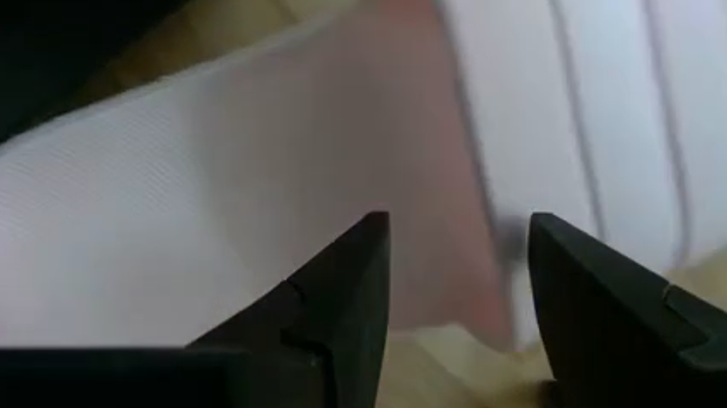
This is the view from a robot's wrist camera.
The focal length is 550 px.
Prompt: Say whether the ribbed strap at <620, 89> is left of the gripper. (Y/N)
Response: N

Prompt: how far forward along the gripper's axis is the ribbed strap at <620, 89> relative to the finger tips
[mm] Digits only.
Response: 16

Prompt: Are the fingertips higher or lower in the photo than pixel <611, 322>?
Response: higher

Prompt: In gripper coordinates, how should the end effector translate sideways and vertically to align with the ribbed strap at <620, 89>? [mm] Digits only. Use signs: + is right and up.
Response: [32, 27]

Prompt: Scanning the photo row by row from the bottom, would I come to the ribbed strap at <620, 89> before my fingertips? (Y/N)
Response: N

